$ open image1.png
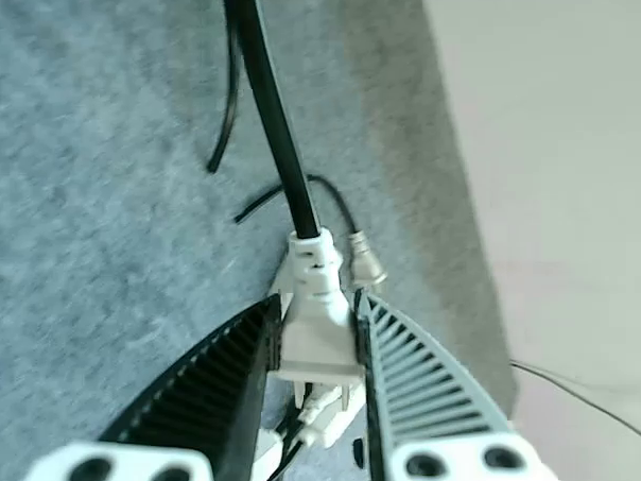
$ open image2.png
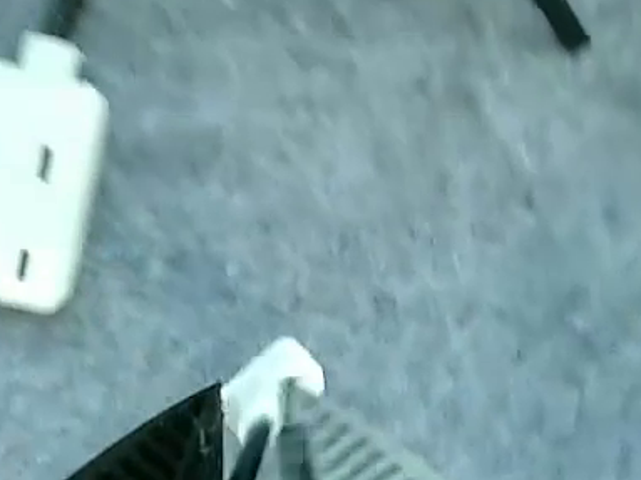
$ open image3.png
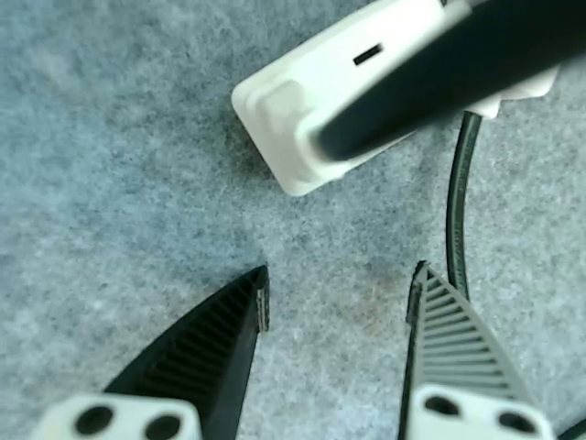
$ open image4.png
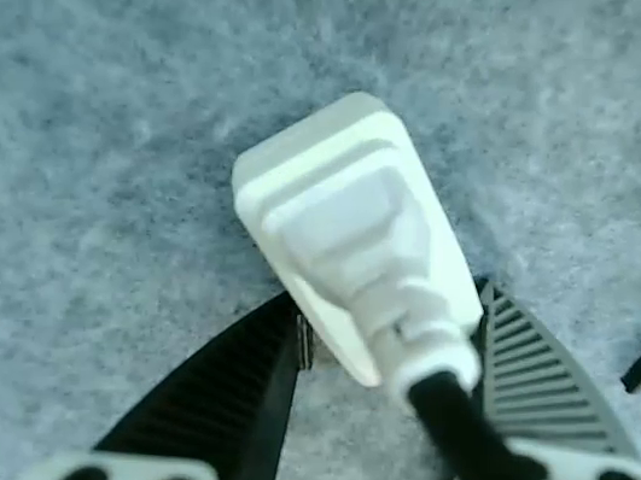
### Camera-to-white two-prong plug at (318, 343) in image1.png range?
About 12.2 cm

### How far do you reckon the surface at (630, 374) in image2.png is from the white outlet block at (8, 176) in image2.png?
About 15.2 cm

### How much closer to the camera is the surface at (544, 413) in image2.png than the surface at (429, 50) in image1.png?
22.7 cm

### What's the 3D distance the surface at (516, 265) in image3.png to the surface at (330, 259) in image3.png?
About 6.6 cm

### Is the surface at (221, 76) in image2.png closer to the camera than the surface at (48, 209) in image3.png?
No

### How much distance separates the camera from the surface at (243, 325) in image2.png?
About 18.0 cm

